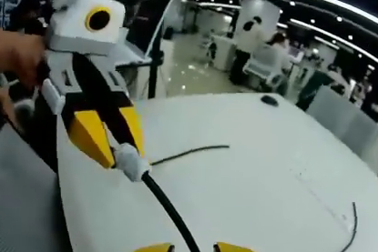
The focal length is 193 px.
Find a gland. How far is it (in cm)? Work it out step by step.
Location: (130, 164)
Edge pixels: (121, 171), (137, 152)
Size in pixels = sqrt((137 - 121)**2 + (171 - 152)**2) = 25 px
Actual size ~ 1.9 cm
Depth = focal length * actual size / size in pixels = 193 * 1.9 / 25 = 14.7 cm
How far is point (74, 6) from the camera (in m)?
0.12
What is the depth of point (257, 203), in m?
0.40
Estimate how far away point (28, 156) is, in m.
0.28
